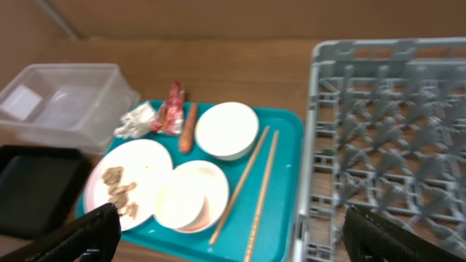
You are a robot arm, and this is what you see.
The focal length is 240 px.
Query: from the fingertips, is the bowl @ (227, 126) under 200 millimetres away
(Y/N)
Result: N
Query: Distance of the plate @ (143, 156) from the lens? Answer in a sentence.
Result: It's about 500 millimetres away.
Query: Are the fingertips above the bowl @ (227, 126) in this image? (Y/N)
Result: N.
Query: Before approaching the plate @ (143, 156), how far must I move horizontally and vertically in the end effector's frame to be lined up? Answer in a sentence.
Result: Shift 189 millimetres to the left and 188 millimetres down.
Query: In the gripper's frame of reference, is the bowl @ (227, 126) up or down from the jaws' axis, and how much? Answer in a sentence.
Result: The gripper's vertical error to the bowl @ (227, 126), expressed in its own frame, is 116 millimetres down.
